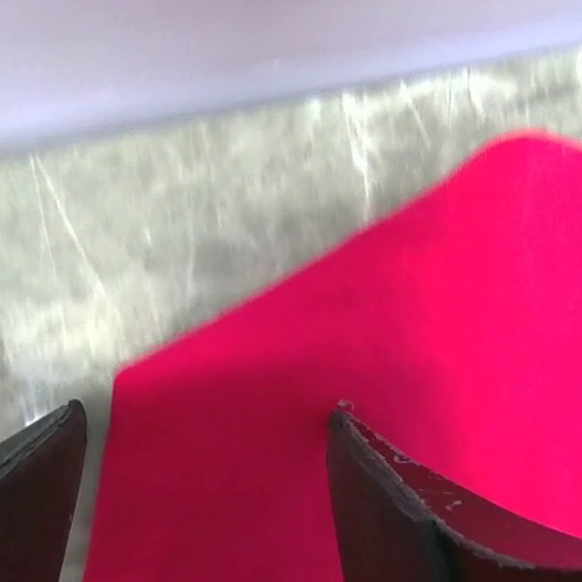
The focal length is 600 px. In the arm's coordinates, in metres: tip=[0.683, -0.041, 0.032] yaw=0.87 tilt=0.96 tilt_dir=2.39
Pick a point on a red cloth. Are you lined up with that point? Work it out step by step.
Red cloth: pixel (520, 328)
Where the gripper would land if lowered straight down: (203, 421)
Gap right in the image ~ 0.085 m
Gap up in the image ~ 0.026 m
Image right, in the arm's axes = (cos(yaw), sin(yaw)) = (cos(0.87), sin(0.87)) = (0.645, 0.764)
Image up, in the arm's axes = (-sin(yaw), cos(yaw)) = (-0.764, 0.645)
Move = gap right * image right + gap up * image up = 0.085 * (0.645, 0.764) + 0.026 * (-0.764, 0.645) = (0.035, 0.082) m
Target = tip + move = (0.683, -0.041) + (0.035, 0.082) = (0.718, 0.041) m
Length of the move = sqrt(0.035**2 + 0.082**2) = 0.089 m
Lined up (within 0.02 m)? 0.089 >= 0.02, so no
